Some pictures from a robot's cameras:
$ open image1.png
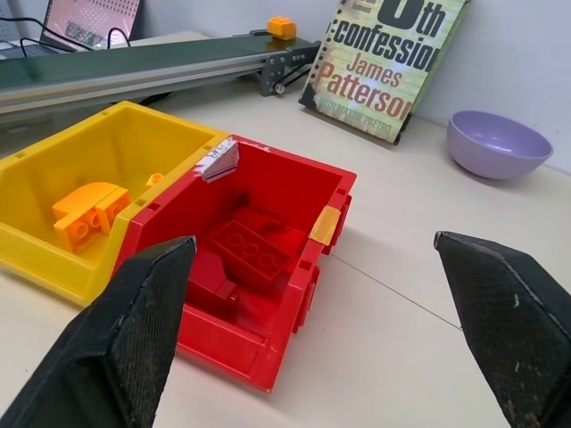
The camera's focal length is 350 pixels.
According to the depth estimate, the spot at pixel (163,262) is 78 mm from the camera.
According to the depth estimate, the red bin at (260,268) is 262 mm from the camera.
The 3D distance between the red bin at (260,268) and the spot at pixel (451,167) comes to 364 mm.
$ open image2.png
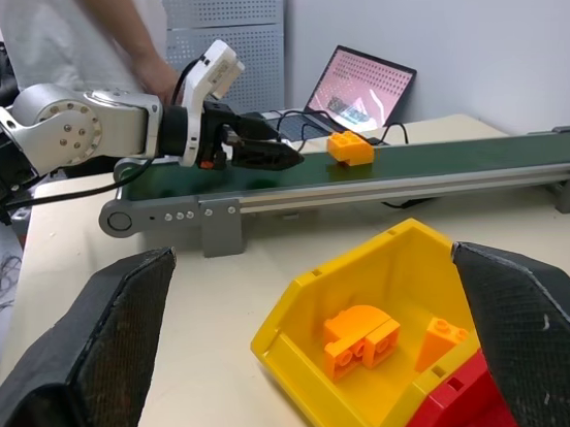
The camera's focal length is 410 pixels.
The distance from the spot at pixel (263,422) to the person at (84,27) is 766 mm.
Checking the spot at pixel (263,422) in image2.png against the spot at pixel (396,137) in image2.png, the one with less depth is the spot at pixel (263,422) in image2.png.
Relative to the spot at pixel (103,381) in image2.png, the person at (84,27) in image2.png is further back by 681 mm.
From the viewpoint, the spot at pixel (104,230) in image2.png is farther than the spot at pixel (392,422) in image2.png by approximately 176 mm.
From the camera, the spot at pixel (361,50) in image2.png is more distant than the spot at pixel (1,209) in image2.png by 829 mm.
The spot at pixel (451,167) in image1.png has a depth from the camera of 496 mm.
